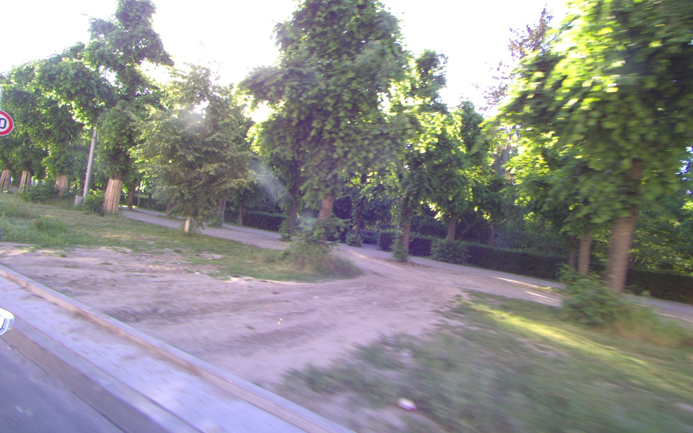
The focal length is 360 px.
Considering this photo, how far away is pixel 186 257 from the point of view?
9.80 m

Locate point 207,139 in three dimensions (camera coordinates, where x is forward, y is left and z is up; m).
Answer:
(13.66, 5.39, 3.22)

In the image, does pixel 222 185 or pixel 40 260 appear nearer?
pixel 40 260

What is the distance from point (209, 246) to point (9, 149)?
23312 mm

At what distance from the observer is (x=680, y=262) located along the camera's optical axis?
2239 centimetres

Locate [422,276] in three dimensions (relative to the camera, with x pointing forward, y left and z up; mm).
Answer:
(13330, -2793, -1798)

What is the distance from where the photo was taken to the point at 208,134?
1443 cm

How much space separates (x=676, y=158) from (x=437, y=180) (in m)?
9.10

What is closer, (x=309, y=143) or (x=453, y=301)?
(x=453, y=301)

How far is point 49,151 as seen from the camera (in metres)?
22.9

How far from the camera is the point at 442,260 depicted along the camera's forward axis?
22.5 m

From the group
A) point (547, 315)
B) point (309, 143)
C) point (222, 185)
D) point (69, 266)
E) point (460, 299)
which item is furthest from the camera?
point (222, 185)

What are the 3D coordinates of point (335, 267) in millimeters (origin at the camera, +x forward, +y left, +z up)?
(10301, 370, -1161)

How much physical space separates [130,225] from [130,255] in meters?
9.44

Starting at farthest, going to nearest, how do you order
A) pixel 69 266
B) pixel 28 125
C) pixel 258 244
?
1. pixel 28 125
2. pixel 258 244
3. pixel 69 266

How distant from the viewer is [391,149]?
961cm

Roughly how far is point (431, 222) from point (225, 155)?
19851 mm

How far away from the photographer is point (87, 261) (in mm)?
7152

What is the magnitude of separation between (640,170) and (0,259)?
1178 cm

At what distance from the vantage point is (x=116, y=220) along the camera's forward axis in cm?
1764

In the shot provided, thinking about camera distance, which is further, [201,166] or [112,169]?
[112,169]

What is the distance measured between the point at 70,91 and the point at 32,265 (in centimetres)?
1343

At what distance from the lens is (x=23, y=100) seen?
65.5ft
